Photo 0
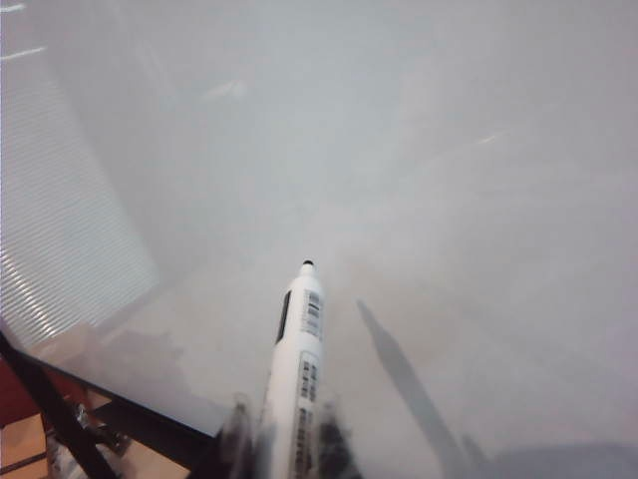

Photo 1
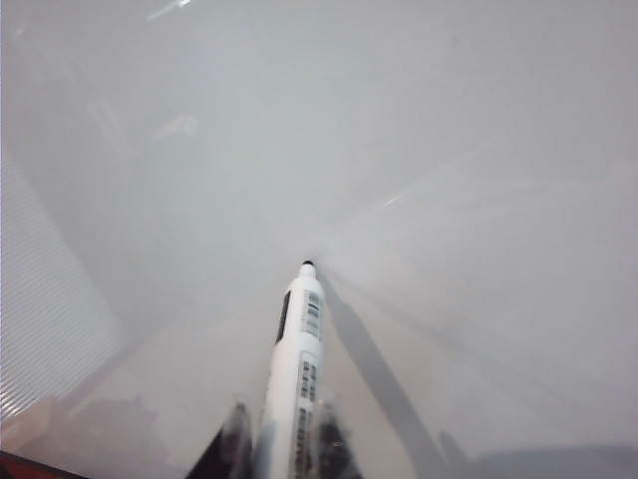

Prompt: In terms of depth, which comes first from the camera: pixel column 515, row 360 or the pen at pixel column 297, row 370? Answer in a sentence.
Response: The pen at pixel column 297, row 370 is closer to the camera.

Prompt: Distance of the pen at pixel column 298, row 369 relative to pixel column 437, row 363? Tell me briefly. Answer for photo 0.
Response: Straight line: 12.0 centimetres.

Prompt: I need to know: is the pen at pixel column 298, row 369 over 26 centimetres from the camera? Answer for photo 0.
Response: nope

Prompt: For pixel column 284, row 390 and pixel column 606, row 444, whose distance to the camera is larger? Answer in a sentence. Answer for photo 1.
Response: The more distant is pixel column 606, row 444.

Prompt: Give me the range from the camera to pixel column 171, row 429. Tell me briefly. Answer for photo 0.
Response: About 53.5 centimetres from the camera.

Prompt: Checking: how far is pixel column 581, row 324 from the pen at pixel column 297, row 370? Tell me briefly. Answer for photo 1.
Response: About 9.6 centimetres, straight-line.

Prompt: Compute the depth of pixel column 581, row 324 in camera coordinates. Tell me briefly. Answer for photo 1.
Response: Roughly 14.9 centimetres from the viewpoint.

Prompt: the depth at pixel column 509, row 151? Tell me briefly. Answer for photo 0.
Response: Approximately 15.0 centimetres.

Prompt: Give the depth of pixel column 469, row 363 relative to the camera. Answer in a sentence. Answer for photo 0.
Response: It's roughly 20.9 centimetres from the lens.

